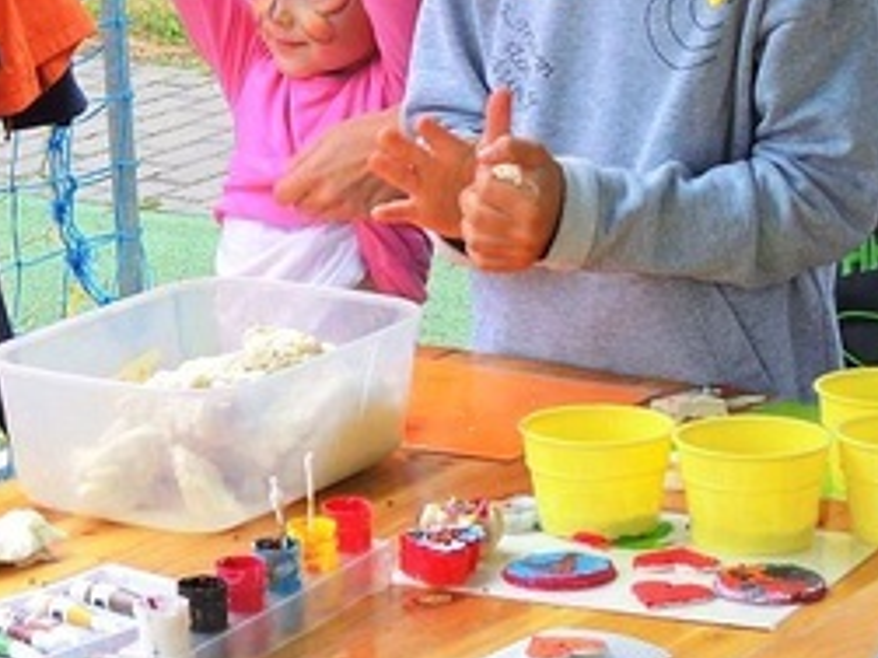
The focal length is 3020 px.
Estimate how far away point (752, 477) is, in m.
2.199
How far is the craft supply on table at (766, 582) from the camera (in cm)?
213.3
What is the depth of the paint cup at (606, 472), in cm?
226.6
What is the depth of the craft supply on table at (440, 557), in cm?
217.2
